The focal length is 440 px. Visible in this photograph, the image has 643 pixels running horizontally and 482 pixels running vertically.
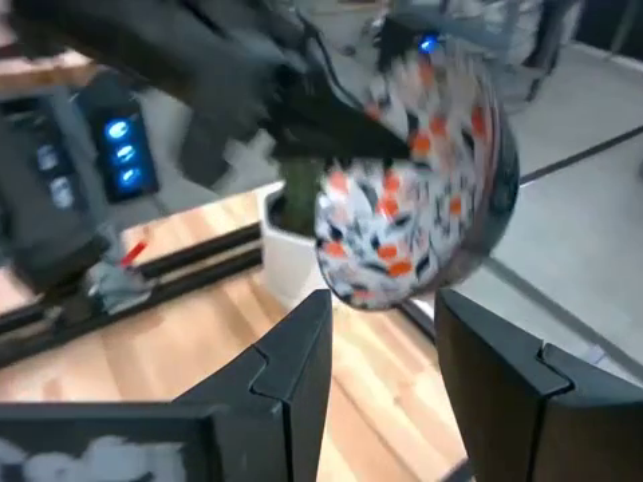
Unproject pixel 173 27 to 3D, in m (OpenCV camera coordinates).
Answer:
(-0.066, -0.096, 0.198)

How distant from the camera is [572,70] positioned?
4417 mm

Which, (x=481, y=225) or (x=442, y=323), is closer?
(x=442, y=323)

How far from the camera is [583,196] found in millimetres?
2716

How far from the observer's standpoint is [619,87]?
13.550ft

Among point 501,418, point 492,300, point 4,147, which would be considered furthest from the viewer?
point 492,300

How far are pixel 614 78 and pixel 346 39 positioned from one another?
2.834 meters

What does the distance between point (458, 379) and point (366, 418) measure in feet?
1.449

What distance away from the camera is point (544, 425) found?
0.058m

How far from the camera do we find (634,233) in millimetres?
2464

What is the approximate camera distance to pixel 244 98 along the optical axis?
0.577 ft

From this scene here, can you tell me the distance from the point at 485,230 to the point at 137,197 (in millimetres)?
2273

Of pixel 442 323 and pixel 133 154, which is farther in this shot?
pixel 133 154

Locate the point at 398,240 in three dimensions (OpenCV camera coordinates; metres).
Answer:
(0.044, 0.000, 0.244)

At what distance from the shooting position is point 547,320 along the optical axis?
1913 millimetres

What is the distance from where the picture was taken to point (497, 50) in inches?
130.81

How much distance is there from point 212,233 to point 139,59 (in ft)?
1.730

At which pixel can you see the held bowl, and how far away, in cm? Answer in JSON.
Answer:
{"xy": [414, 188], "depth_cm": 24.6}
